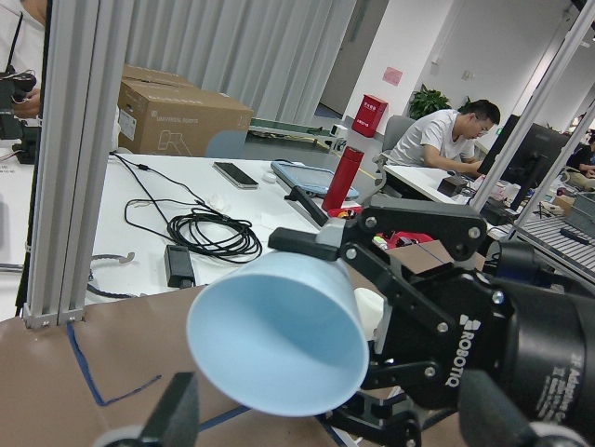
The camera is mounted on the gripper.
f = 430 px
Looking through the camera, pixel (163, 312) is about 65.3 cm away.
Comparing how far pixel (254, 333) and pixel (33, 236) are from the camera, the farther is pixel (33, 236).
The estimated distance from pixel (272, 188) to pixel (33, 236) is 98.1 cm.
